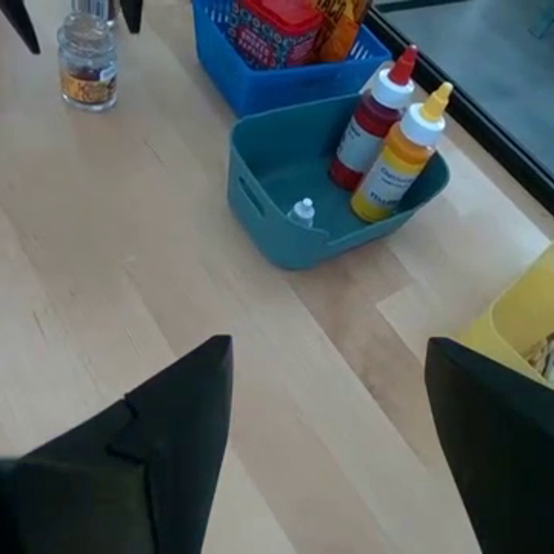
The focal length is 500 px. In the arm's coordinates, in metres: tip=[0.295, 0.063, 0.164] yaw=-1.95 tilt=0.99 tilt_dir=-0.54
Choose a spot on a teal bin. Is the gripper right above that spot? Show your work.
Teal bin: pixel (285, 139)
Going straight down, the gripper lands at: (222, 510)
Gap right in the picture ≈ 0.023 m
Gap up in the picture ≈ 0.251 m
Picture right, in the arm's axes = (cos(yaw), sin(yaw)) = (cos(-1.95), sin(-1.95)) = (-0.370, -0.929)
Picture up, in the arm's axes = (-sin(yaw), cos(yaw)) = (0.929, -0.370)
Move = gap right × picture right + gap up × picture up = 0.023 × (-0.370, -0.929) + 0.251 × (0.929, -0.370) = (0.225, -0.114) m
New position = tip + move = (0.295, 0.063) + (0.225, -0.114) = (0.520, -0.051) m
Distance to move = √(0.225² + (-0.114)²) = 0.252 m
Lined up (within 0.02 m)? 0.252 ≥ 0.02, so no
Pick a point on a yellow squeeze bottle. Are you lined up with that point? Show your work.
Yellow squeeze bottle: pixel (416, 133)
Going straight down, the gripper lands at: (222, 510)
Gap right in the picture ≈ 0.099 m
Gap up in the picture ≈ 0.220 m
Picture right, in the arm's axes = (cos(yaw), sin(yaw)) = (cos(-1.95), sin(-1.95)) = (-0.370, -0.929)
Picture up, in the arm's axes = (-sin(yaw), cos(yaw)) = (0.929, -0.370)
Move = gap right × picture right + gap up × picture up = 0.099 × (-0.370, -0.929) + 0.220 × (0.929, -0.370) = (0.168, -0.173) m
New position = tip + move = (0.295, 0.063) + (0.168, -0.173) = (0.463, -0.110) m
Distance to move = √(0.168² + (-0.173)²) = 0.241 m
Lined up (within 0.02 m)? 0.241 ≥ 0.02, so no
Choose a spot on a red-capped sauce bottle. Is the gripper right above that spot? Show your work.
Red-capped sauce bottle: pixel (385, 100)
Going straight down, the gripper lands at: (222, 510)
Gap right in the picture ≈ 0.081 m
Gap up in the picture ≈ 0.252 m
Picture right, in the arm's axes = (cos(yaw), sin(yaw)) = (cos(-1.95), sin(-1.95)) = (-0.370, -0.929)
Picture up, in the arm's axes = (-sin(yaw), cos(yaw)) = (0.929, -0.370)
Move = gap right × picture right + gap up × picture up = 0.081 × (-0.370, -0.929) + 0.252 × (0.929, -0.370) = (0.204, -0.168) m
New position = tip + move = (0.295, 0.063) + (0.204, -0.168) = (0.499, -0.105) m
Distance to move = √(0.204² + (-0.168)²) = 0.264 m
Lined up (within 0.02 m)? 0.264 ≥ 0.02, so no
